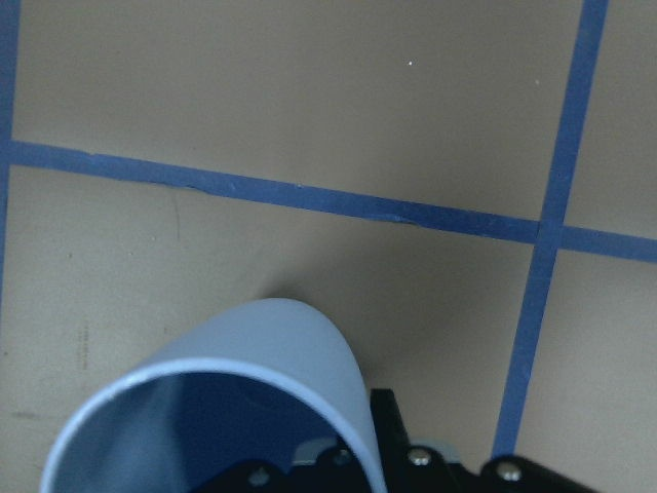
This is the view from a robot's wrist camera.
**What distance separates the spot at 394,291 from the camera, in meters?**
0.202

**Estimate the distance between the camera and the spot at 363,78. I need it in meters.**
0.191

**Depth estimate for the spot at 32,107, please. I need it in meters.**
0.196

**Distance from the spot at 363,78 to the spot at 394,291, in meters?**
0.088

**What depth would a depth sensor at the camera report for the spot at 595,169, in meters?**
0.193

**How far does the camera sit from the spot at 26,300, in meters?**
0.208

